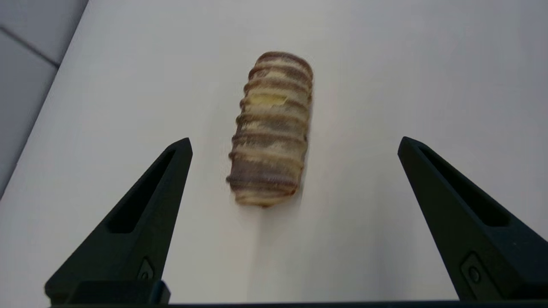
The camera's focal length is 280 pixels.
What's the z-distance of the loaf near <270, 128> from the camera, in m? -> 0.236 metres.
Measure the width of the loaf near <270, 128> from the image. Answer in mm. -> 66 millimetres.
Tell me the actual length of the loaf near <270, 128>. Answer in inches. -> 5.7 inches.
